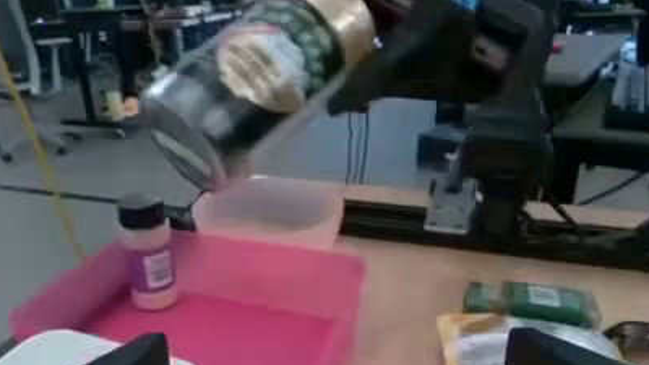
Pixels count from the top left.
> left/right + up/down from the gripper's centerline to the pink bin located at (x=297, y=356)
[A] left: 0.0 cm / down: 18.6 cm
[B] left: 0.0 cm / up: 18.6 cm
A
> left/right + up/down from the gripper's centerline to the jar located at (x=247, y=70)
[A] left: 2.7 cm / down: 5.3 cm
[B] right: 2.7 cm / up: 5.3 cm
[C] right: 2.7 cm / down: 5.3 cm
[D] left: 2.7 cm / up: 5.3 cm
D
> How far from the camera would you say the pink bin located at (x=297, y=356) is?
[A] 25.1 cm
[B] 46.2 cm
B
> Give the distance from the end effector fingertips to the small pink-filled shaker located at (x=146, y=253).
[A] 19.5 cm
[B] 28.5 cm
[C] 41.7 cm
C
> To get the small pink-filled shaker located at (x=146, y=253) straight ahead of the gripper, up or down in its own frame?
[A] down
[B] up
A
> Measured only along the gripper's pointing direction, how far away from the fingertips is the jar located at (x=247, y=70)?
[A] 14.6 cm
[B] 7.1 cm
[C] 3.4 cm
A
